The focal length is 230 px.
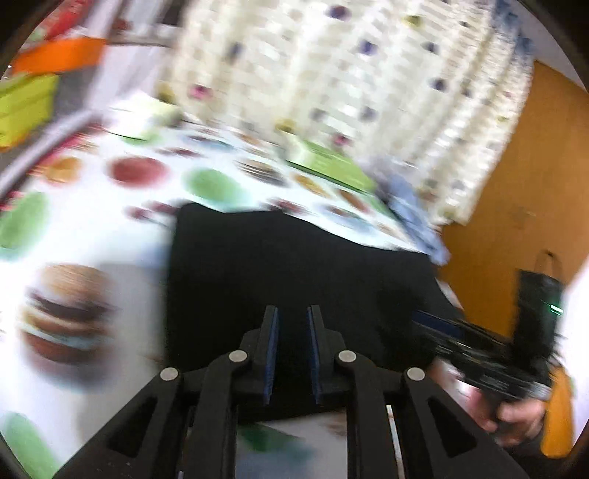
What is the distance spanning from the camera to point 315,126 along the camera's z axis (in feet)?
1.941

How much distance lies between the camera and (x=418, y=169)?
76.9cm

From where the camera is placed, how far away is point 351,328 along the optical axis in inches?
8.29

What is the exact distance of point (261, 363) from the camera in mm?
75

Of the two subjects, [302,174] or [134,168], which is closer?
[134,168]

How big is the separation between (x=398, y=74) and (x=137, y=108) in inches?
27.96

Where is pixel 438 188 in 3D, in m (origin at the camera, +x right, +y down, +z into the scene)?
(0.667, -0.293, 0.832)

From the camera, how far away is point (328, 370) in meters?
0.073

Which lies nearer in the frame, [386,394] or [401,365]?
[386,394]

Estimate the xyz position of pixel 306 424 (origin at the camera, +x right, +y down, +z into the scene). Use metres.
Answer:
(0.011, 0.124, 0.131)

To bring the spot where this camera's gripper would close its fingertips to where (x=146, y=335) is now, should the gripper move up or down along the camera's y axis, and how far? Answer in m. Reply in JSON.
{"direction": "down", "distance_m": 0.022}

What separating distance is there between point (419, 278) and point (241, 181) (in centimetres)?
33.8

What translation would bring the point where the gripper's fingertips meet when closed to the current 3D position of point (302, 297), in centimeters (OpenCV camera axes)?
(1.2, 0.7, 8.2)

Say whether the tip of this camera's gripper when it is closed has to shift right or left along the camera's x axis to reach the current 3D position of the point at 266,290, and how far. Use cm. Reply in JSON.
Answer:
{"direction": "left", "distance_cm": 2.1}

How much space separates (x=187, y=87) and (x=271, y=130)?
0.271 m

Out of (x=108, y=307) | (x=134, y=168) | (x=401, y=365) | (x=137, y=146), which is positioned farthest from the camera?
(x=137, y=146)

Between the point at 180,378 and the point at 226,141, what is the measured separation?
49.1cm

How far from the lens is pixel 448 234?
0.908 metres

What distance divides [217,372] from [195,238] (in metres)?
0.162

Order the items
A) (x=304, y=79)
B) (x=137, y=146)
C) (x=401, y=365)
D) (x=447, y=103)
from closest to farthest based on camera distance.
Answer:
(x=401, y=365), (x=137, y=146), (x=304, y=79), (x=447, y=103)

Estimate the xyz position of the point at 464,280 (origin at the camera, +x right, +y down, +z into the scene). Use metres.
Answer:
(0.804, 0.125, 0.816)

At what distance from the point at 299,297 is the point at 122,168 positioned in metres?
0.288

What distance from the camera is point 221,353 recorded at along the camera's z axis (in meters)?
0.142

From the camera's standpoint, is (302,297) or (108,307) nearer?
(108,307)

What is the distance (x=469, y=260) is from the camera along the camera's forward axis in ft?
2.633

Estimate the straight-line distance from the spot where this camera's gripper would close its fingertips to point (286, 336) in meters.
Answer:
0.056

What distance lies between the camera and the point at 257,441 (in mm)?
109
